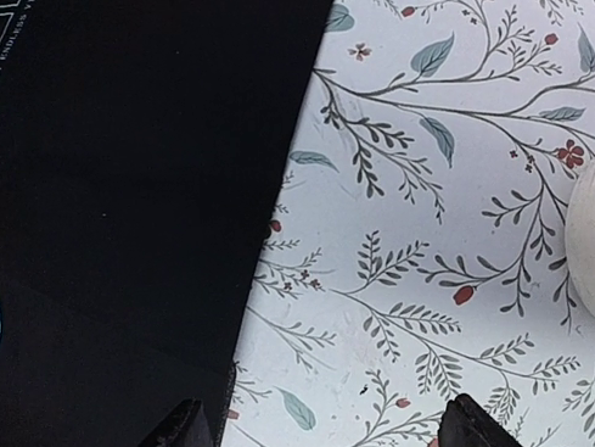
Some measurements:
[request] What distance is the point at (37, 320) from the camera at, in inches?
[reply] The depth is 9 in.
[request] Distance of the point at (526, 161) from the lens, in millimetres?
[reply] 185 mm.
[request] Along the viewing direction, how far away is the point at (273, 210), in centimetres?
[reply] Maybe 20 cm.
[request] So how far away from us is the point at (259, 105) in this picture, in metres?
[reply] Roughly 0.21 m from the viewpoint.
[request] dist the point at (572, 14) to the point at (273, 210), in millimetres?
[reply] approx 211 mm
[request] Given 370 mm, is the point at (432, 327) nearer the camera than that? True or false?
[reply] True.
